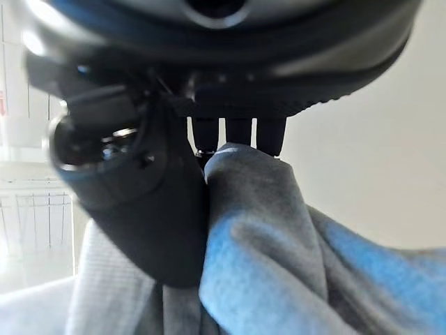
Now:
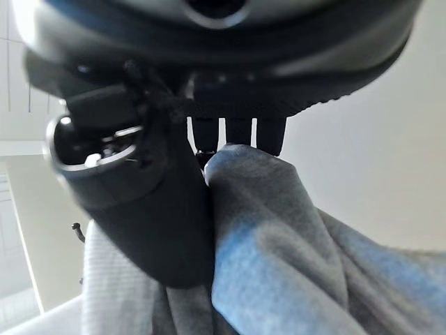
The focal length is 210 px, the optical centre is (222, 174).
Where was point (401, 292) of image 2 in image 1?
moved
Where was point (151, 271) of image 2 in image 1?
on the gripper
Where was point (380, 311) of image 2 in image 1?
moved
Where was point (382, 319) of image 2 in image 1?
moved
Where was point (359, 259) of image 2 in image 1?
moved
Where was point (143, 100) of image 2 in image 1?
on the gripper
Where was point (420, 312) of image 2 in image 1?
moved
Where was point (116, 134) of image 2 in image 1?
moved
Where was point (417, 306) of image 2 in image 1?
moved
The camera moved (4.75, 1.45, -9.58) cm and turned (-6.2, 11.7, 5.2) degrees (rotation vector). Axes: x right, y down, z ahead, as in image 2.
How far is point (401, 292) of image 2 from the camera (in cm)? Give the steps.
In image 1: it moved, so can't triangulate
Depth ≈ 6.3 cm
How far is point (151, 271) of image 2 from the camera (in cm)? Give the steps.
In image 1: it moves with the camera, so can't triangulate
Depth ≈ 6.8 cm
